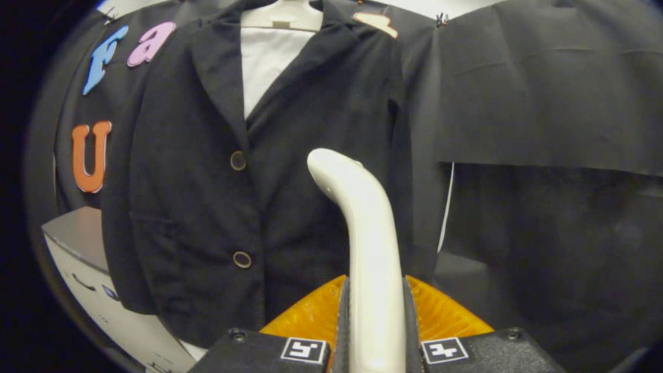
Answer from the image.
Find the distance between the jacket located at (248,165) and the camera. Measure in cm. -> 25.9 cm.
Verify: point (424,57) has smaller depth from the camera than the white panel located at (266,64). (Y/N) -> N.
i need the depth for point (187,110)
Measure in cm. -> 24.5 cm.
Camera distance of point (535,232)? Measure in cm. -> 45.2 cm.
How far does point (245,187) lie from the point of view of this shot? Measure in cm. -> 25.6 cm.
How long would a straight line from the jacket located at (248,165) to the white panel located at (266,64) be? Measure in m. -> 0.162 m.
